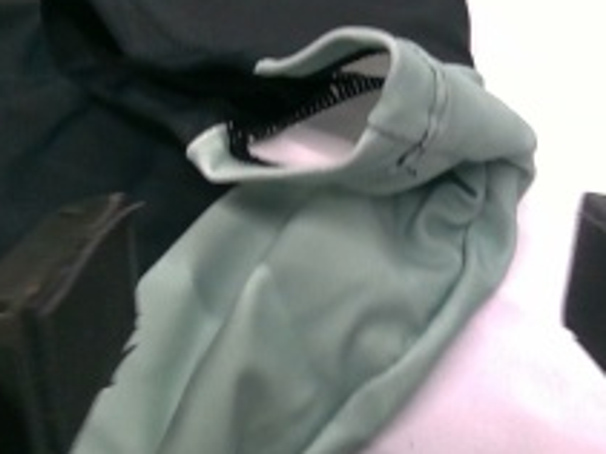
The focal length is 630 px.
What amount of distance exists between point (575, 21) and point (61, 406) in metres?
0.233

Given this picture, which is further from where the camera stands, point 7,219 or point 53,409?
point 7,219

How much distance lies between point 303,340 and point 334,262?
0.058 feet

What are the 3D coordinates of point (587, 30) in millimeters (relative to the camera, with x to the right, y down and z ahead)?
(107, -74, 233)

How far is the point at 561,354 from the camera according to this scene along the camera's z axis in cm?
14.1

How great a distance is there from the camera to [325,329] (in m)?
0.127

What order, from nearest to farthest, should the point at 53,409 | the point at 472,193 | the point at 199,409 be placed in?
the point at 53,409, the point at 199,409, the point at 472,193

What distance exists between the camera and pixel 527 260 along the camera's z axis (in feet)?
0.524

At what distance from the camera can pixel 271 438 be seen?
0.402 feet

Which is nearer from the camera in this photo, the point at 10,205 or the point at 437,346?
the point at 437,346

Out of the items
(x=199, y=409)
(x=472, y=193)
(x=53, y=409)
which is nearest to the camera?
(x=53, y=409)

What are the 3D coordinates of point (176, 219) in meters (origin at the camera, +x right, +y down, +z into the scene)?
(-0.031, -0.002, 0.152)

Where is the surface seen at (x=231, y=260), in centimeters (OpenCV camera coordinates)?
(-1.5, 0.7, 13.5)

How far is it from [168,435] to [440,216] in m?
0.076

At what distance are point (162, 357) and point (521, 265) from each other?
0.091m

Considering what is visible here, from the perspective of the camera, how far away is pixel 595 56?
0.726 feet

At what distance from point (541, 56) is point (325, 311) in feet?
0.483

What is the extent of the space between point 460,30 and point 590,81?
64 millimetres

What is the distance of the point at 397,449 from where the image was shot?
13.0 centimetres

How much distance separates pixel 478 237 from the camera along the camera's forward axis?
0.146 meters

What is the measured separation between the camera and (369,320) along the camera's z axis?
130mm

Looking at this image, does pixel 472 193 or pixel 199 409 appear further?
pixel 472 193

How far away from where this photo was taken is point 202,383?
0.121 metres
